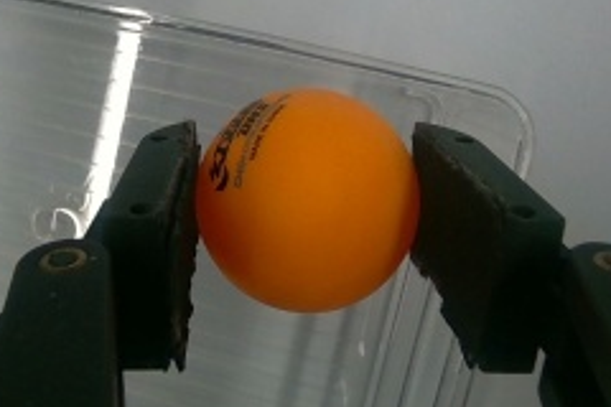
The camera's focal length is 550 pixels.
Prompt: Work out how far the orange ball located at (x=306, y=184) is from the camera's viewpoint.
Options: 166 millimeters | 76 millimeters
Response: 76 millimeters

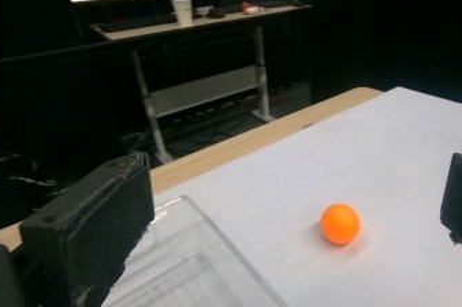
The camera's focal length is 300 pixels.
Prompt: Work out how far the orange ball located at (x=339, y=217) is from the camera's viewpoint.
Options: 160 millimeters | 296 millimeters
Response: 296 millimeters

